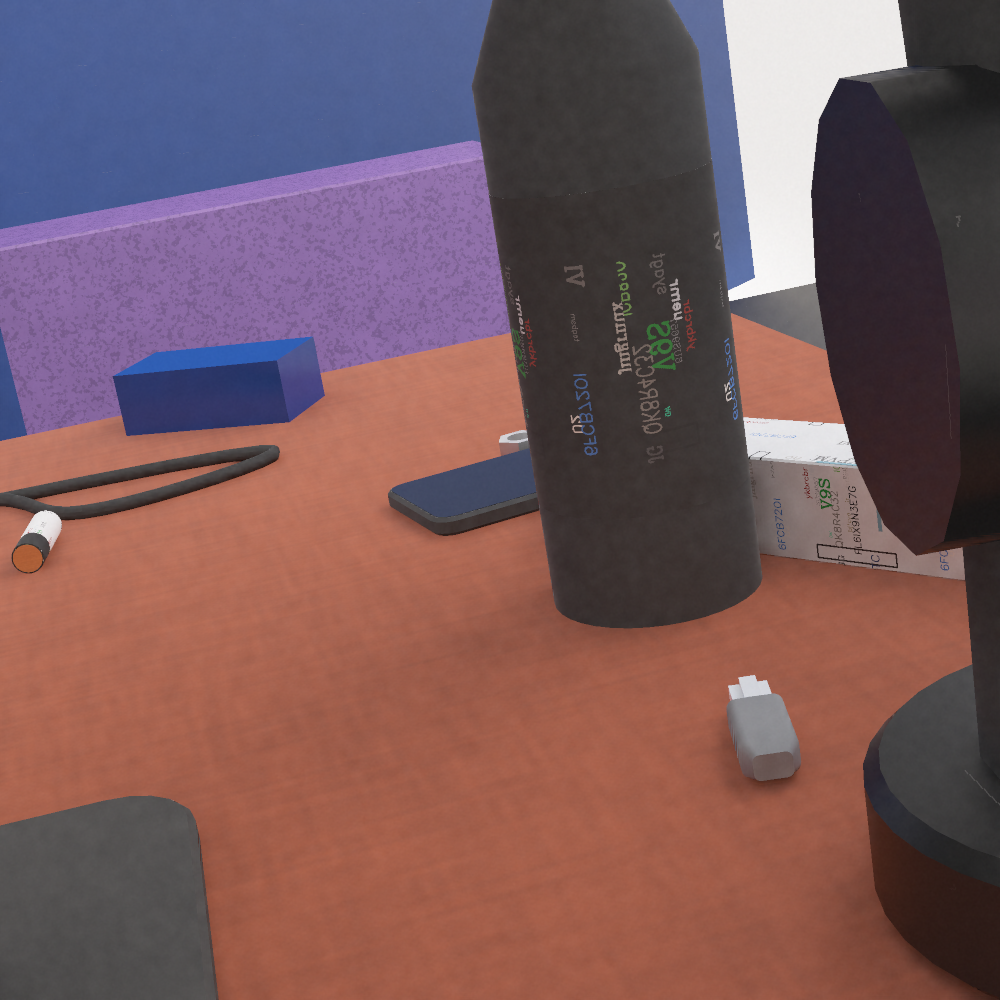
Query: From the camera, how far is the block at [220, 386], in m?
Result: about 0.965 m
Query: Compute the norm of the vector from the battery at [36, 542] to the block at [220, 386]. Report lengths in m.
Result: about 0.221 m
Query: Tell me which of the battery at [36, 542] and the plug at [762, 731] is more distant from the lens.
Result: the battery
